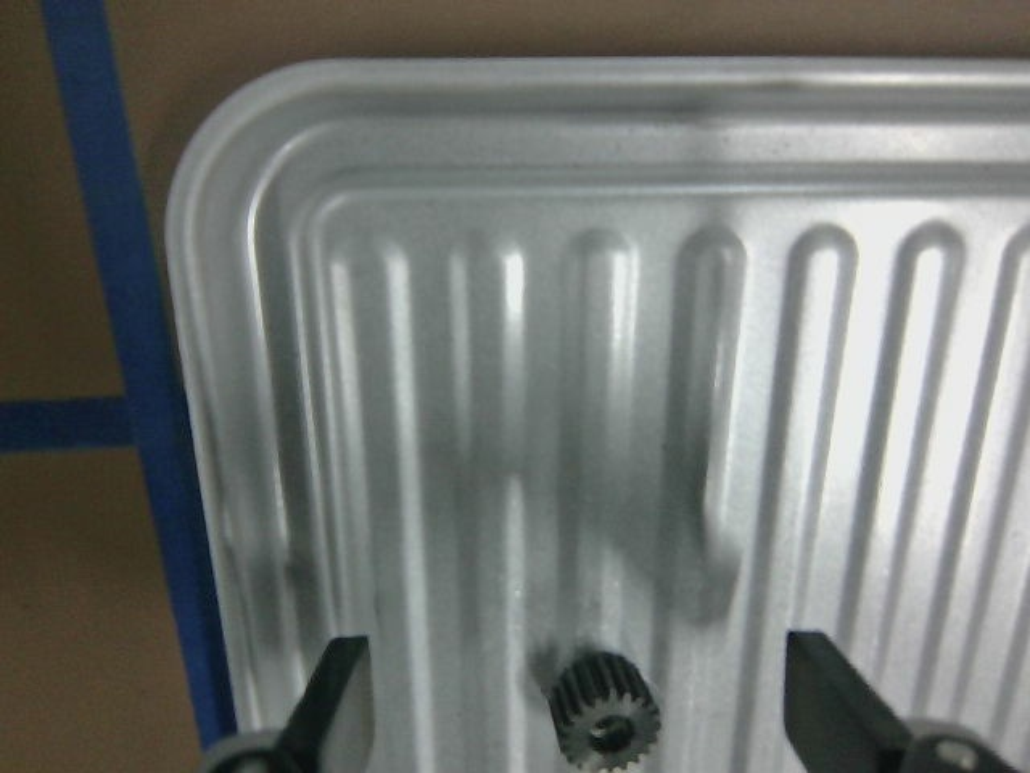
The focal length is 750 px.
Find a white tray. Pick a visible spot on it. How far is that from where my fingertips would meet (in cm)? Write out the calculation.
Where the fingertips would meet: pixel (573, 656), depth: about 16.0 cm
White tray: pixel (631, 358), depth: about 14.1 cm
Forward = object depth - fingertip depth = 14.1 - 16.0 = -1.9 cm
Right of the fingertips: about 1.0 cm
Down from the fingertips: about -6.3 cm
Straight-line distance = sqrt(forward^2 + right^2 + down^2) = sqrt((-1.9)^2 + 1.0^2 + (-6.3)^2) = 6.7 cm
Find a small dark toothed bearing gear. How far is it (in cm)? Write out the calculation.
Position in the image: (605, 717)
Opposite edges: (557, 736), (648, 690)
Apparent size = sqrt((648 - 557)^2 + (736 - 690)^2) = 102 px
Physical size: about 2.1 cm
Depth = focal length * physical size / apparent size = 750 * 2.1 / 102 = 15.4 cm
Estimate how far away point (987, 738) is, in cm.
17.6
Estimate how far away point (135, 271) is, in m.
0.132
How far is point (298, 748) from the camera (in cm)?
11.1
